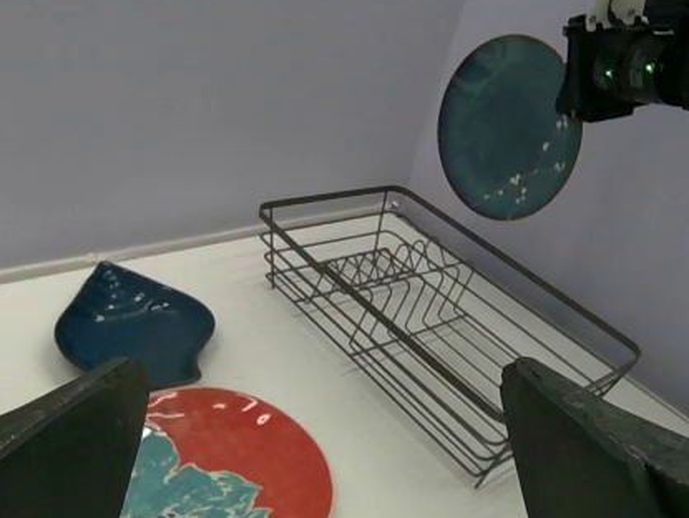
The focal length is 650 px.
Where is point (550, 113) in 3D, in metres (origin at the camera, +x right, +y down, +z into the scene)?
(0.227, -0.159, 0.721)

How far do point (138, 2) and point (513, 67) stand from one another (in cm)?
41.9

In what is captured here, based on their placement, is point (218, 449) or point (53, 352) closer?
point (218, 449)

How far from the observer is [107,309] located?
0.695 m

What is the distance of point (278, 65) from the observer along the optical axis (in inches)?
33.98

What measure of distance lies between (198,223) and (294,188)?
166 millimetres

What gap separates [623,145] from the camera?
0.868 m

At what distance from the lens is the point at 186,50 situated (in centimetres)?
77.0

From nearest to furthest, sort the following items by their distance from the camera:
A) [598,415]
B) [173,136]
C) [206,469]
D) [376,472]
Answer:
[598,415] < [206,469] < [376,472] < [173,136]

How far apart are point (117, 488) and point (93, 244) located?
74.3 centimetres

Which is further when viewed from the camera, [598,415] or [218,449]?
[218,449]

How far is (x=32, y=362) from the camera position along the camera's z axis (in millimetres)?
628

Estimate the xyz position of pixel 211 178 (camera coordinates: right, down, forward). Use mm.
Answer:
(-180, -108, 889)

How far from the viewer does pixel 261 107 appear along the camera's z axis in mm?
882

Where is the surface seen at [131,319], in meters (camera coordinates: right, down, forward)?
(-0.228, 0.065, 0.696)

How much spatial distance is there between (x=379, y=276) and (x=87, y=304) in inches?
15.64

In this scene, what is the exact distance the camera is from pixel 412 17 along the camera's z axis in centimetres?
97.3

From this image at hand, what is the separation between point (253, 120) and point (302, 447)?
18.57 inches

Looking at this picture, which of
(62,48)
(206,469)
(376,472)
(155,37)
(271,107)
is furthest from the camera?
(271,107)

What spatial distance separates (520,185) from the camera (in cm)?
74.9

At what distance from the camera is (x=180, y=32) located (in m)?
0.753

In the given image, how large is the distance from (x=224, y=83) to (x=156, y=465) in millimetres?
484

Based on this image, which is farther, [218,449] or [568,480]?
[218,449]
